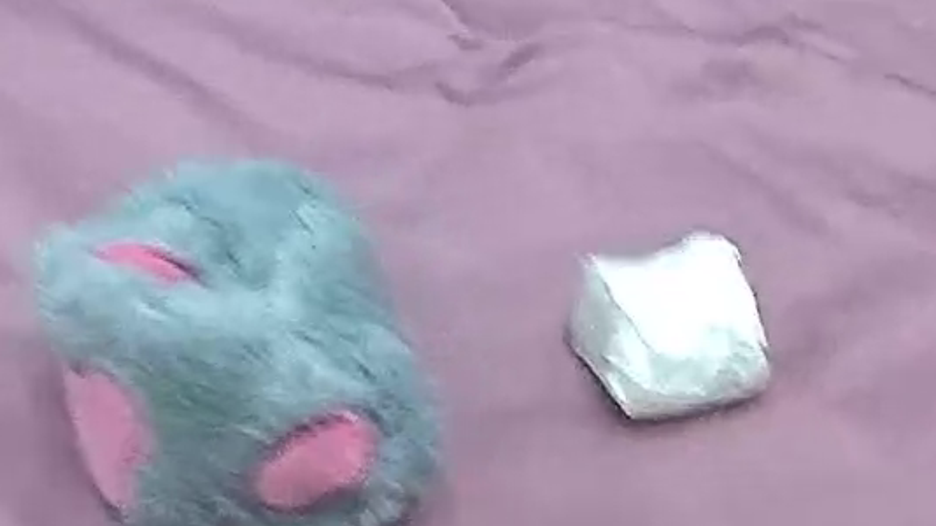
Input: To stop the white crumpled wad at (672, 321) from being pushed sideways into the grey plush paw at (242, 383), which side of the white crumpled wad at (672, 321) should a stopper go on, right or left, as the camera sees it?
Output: left
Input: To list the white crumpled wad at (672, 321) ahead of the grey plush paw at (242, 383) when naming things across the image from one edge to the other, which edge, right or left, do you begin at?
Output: right
